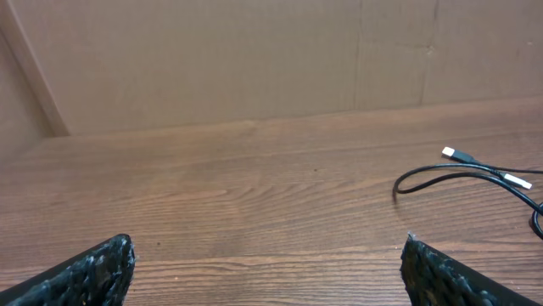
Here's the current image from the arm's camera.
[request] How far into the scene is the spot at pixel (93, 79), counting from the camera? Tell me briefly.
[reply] Roughly 585 millimetres.
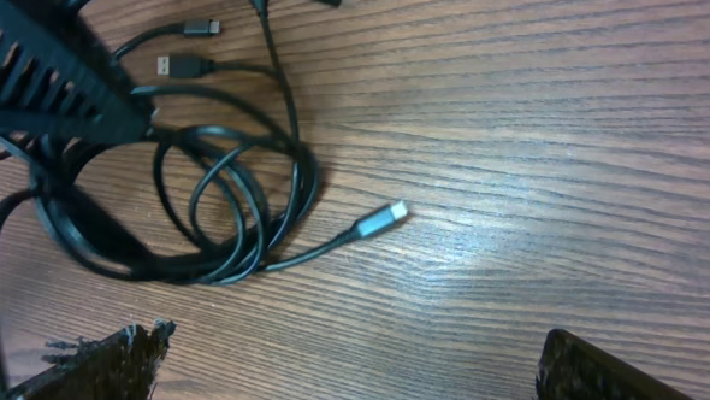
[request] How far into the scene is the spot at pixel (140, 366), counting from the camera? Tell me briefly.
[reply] Roughly 87 millimetres.
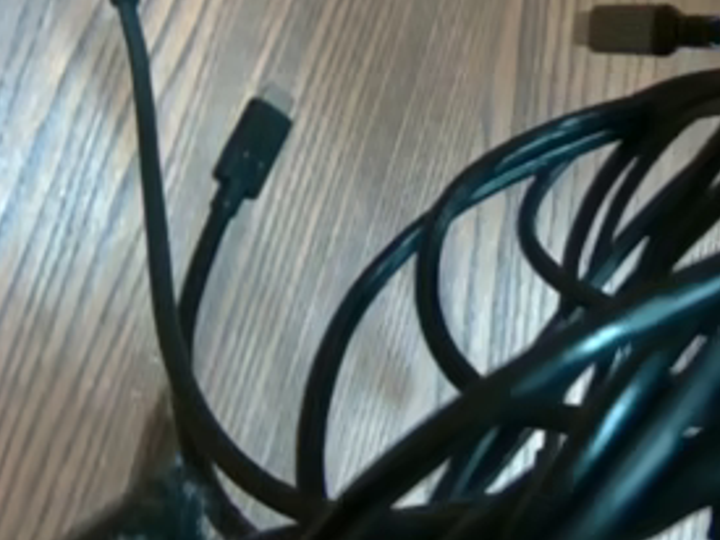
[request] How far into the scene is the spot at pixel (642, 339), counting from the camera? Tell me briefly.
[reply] Roughly 81 millimetres.
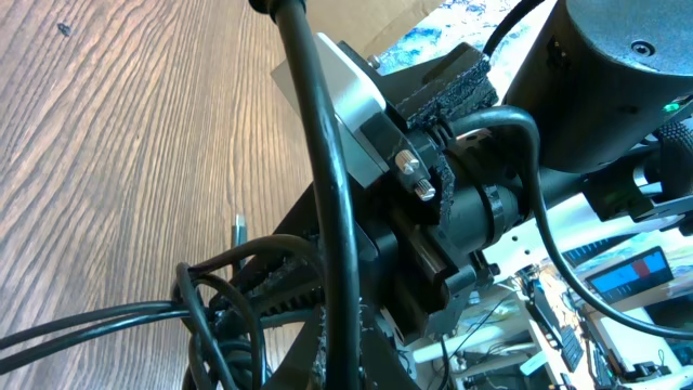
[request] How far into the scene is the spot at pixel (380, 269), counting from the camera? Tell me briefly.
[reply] Roughly 150 millimetres.
